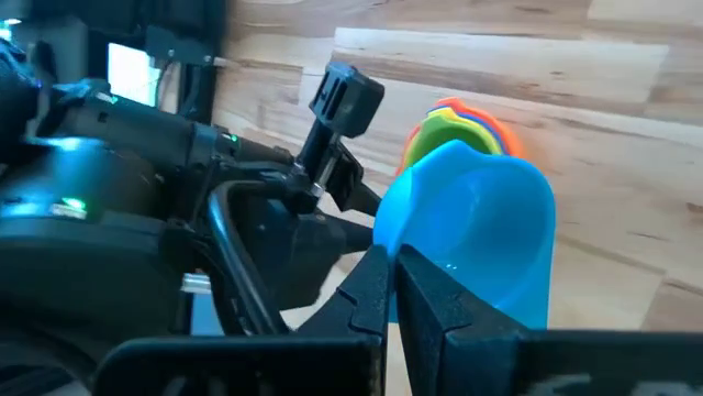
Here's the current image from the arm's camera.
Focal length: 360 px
The camera is separated from pixel (x=581, y=251) by 10.0 in.
Comparing the teal cup at (x=472, y=230) and pixel (x=328, y=19), the smaller distance from the camera belongs to the teal cup at (x=472, y=230).
The estimated depth of pixel (x=603, y=55) from the camera is 9.4 in.
In this image, the depth of pixel (x=642, y=242) is roughly 9.2 in.
The scene depth at pixel (x=470, y=270) is 5.5 in.
The distance from the camera to pixel (x=629, y=288) is 9.4 in.
Pixel (x=194, y=85) lies at roughly 20.3 in from the camera.
